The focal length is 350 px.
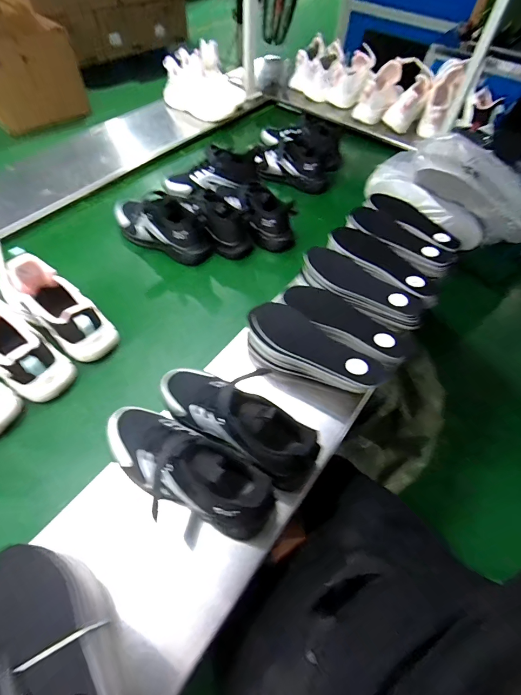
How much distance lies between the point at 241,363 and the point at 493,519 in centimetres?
136.4

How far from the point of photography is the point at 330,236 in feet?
2.235

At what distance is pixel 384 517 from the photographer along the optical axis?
477mm

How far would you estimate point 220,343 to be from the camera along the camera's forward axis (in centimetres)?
64.2

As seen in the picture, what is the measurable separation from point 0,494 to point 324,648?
1.514 ft

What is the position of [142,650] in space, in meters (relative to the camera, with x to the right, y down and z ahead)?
(-0.132, 0.339, 0.386)

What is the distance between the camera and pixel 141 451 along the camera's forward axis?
0.433 m

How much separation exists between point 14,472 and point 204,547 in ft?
0.960

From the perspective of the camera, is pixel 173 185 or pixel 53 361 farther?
pixel 173 185

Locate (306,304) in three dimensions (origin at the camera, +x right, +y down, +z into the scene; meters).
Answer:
(0.078, -0.074, 0.593)

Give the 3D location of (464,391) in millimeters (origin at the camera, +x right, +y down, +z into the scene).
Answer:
(812, 175, 1375)

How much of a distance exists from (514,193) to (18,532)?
107.7 cm

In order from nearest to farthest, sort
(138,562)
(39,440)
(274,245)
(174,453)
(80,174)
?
(174,453)
(138,562)
(39,440)
(274,245)
(80,174)

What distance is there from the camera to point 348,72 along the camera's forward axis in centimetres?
115.1

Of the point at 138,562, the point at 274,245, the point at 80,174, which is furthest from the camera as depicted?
the point at 80,174

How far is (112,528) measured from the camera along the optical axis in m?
0.459

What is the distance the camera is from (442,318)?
4.152 feet

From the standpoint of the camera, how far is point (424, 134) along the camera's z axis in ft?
3.610

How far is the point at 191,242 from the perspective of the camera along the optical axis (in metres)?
0.711

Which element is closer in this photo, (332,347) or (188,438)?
(188,438)

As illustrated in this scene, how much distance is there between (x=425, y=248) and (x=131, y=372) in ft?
1.980

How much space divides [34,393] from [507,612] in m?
0.610

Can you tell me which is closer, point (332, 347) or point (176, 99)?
point (332, 347)
